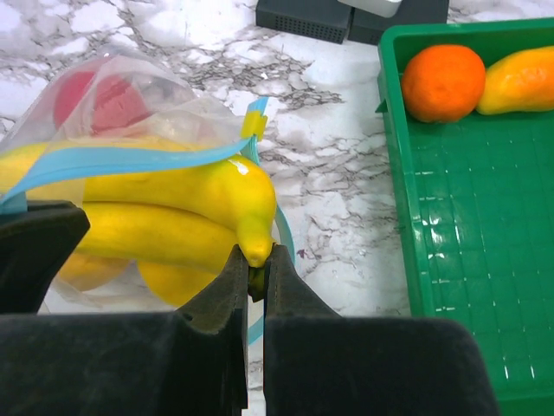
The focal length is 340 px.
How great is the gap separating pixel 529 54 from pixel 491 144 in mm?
89

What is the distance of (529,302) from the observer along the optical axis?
0.336 meters

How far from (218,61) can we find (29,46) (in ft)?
0.687

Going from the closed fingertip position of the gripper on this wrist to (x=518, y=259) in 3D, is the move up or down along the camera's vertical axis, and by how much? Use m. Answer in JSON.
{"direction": "down", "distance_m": 0.031}

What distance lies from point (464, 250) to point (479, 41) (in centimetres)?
20.8

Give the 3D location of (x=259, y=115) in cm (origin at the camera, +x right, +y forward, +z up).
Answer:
(-1.1, 17.5, 4.9)

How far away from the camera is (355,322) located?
32 mm

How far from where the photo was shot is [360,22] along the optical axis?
357 mm

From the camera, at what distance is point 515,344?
0.328 metres

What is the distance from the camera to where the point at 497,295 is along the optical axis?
13.21 inches

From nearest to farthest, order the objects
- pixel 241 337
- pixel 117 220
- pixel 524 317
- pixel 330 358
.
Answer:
pixel 330 358 < pixel 241 337 < pixel 117 220 < pixel 524 317

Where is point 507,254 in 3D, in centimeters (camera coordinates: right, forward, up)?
(23.3, 34.3, -4.5)

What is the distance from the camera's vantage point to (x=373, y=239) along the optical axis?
1.131 feet

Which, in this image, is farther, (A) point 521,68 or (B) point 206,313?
(A) point 521,68

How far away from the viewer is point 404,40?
0.319 meters

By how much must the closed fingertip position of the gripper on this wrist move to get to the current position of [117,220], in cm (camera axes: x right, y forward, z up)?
(-8.0, 2.9, 1.4)

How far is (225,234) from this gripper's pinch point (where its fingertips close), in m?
0.028

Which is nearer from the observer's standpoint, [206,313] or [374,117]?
[206,313]

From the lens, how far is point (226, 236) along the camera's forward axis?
16.6 cm

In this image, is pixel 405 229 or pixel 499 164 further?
pixel 499 164

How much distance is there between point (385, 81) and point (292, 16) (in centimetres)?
13.0

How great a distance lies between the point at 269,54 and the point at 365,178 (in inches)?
6.87

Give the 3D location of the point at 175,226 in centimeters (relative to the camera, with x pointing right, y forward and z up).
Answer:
(-5.4, 17.6, -0.8)

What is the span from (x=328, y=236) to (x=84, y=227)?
0.241 m

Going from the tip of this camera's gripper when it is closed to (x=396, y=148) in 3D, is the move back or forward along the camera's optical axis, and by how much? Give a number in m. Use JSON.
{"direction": "forward", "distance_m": 0.151}

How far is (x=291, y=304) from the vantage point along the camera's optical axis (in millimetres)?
83

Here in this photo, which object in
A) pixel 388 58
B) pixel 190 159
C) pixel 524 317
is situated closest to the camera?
pixel 190 159
